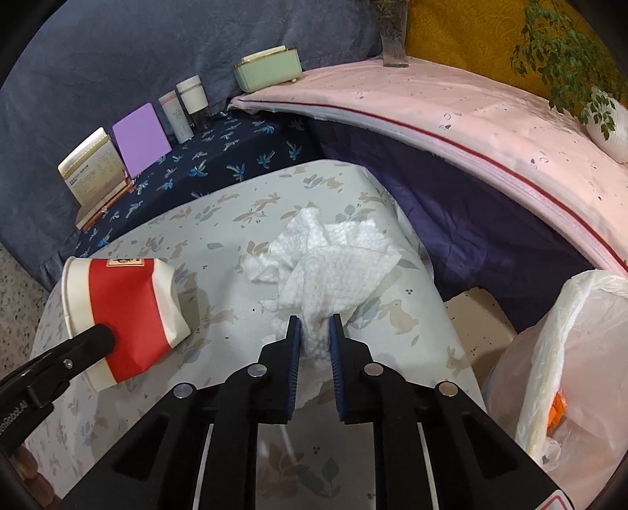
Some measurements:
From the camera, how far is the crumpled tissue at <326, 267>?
13.2cm
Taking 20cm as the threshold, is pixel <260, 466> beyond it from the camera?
no
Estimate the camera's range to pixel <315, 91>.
35.6cm
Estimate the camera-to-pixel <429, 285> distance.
14.7cm
